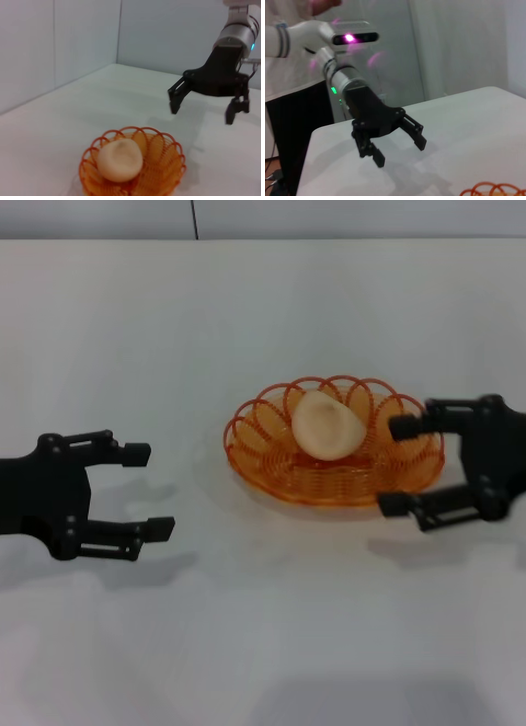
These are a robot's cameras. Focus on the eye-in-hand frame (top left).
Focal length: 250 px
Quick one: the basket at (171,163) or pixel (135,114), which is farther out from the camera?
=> pixel (135,114)
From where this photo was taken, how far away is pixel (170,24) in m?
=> 0.896 metres
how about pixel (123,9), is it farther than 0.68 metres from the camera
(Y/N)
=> Y
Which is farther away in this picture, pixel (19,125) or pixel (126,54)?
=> pixel (126,54)
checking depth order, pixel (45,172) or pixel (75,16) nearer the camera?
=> pixel (45,172)
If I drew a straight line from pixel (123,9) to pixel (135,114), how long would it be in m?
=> 0.509 metres
